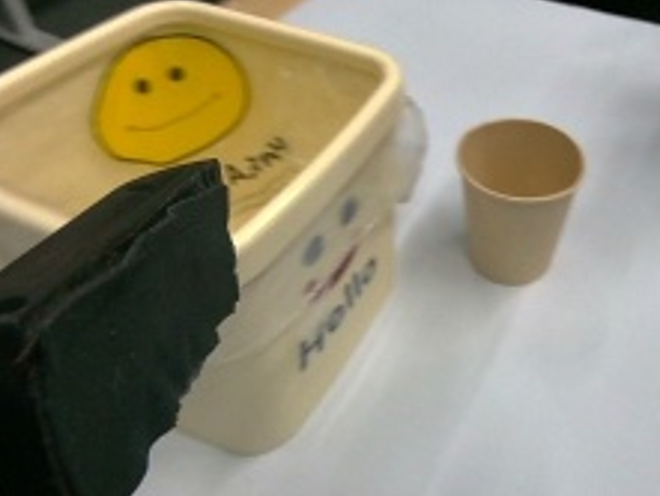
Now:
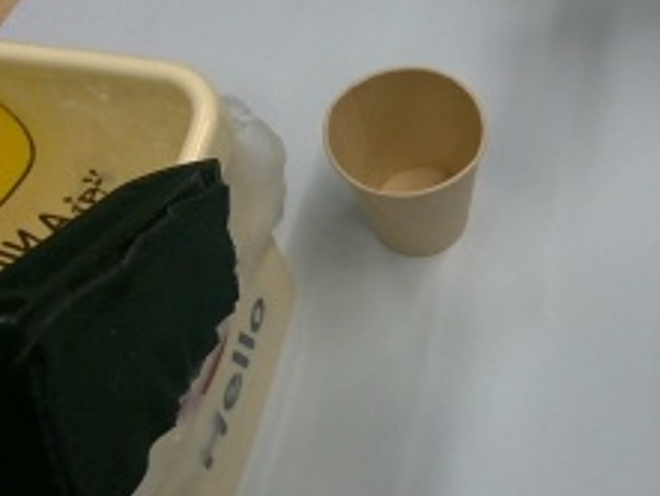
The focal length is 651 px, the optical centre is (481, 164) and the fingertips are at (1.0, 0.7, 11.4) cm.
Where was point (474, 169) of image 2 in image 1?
[569, 196]
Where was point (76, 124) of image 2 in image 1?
[284, 93]
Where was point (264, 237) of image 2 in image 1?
[390, 208]
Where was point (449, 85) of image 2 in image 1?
[563, 138]
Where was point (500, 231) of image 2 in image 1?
[577, 279]
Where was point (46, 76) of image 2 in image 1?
[282, 47]
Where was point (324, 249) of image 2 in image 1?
[424, 260]
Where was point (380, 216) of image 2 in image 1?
[482, 227]
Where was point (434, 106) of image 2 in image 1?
[547, 151]
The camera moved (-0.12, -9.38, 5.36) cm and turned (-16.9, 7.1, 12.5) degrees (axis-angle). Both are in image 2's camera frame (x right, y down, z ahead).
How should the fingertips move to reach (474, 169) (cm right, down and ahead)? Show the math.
In image 1: (569, 196)
Lens distortion: small
With the camera's turn undone = (569, 196) rotated by (16.9, -7.1, -12.5) degrees = (473, -9)
Parallax in y = -9 - 169 = -178 px
Pixels from centre = -9 - 164 = -173 px
Depth = (focal length · move down - pixels from centre · move ahead) / parallax = (651 · (-9.38) - (-173) · 5.36) / (-178) = (-6106.38 - (-927.28)) / (-178) = -5179.1 / (-178) = 29.1 cm
Right of the camera = (x - centre x) · depth / focal length = (474 - 481) · 29.1 / 651 = -0.3 cm
Down from the camera = (y - centre y) · depth / focal length = (169 - 164) · 29.1 / 651 = 0.2 cm
From the fingertips = (right, down, depth) - fingertips = (-0.3, 0.2, 29.1) - (1.0, 0.7, 11.4) = (-1.3, -0.5, 17.7) cm
Would the fingertips close on that exact spot? no
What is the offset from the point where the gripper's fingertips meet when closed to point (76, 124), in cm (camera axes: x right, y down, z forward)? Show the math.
In image 1: (284, 93)
Lens distortion: small
With the camera's turn undone = (284, 93) rotated by (16.9, -7.1, -12.5) degrees = (139, -60)
Parallax in y = -60 - 124 = -184 px
Pixels from centre = -60 - 164 = -224 px
Depth = (focal length · move down - pixels from centre · move ahead) / parallax = (651 · (-9.38) - (-224) · 5.36) / (-184) = (-6106.38 - (-1200.64)) / (-184) = -4905.74 / (-184) = 26.7 cm
Right of the camera ≈ -16.8 cm
Down from the camera ≈ -1.7 cm
From the fingertips = (right, down, depth) - fingertips = (-16.8, -1.7, 26.7) - (1.0, 0.7, 11.4) = (-17.8, -2.4, 15.3) cm
Would the fingertips close on that exact spot? no
